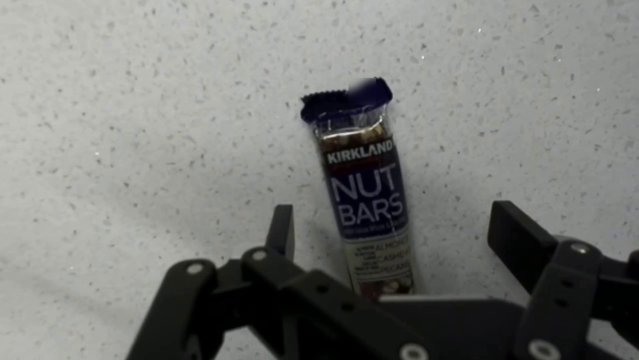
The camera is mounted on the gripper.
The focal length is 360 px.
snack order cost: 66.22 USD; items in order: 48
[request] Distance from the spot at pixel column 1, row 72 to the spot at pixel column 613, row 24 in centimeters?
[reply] 28.8 cm
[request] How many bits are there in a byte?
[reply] Eight bits
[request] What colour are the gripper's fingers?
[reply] The gripper's fingers are black.
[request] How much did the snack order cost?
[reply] 66.22 USD
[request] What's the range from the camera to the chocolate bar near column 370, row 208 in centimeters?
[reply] 16.9 cm
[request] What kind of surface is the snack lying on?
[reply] It is lying on a smooth, whitish surface with small dark speckles.
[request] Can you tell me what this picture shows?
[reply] A wrapped Kirkland nut bar lies on a speckled pale surface, with a robotic gripper's jaws reaching in from the bottom of the view.
